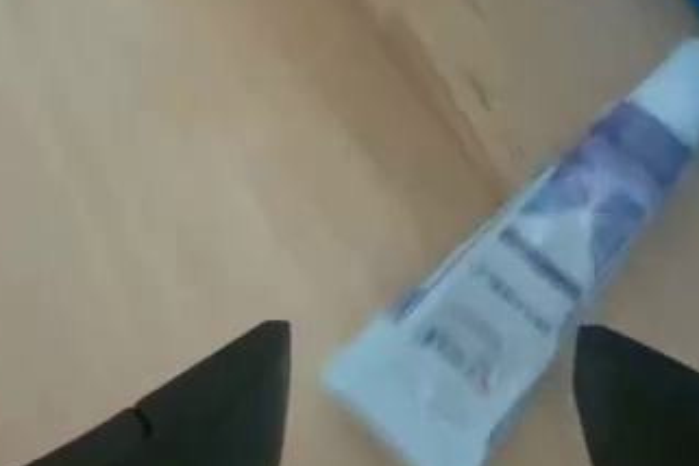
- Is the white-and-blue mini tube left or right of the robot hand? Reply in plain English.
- Measured against the claw, the white-and-blue mini tube lies right.
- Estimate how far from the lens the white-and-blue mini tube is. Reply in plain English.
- The distance between the lens and the white-and-blue mini tube is 5.2 in.
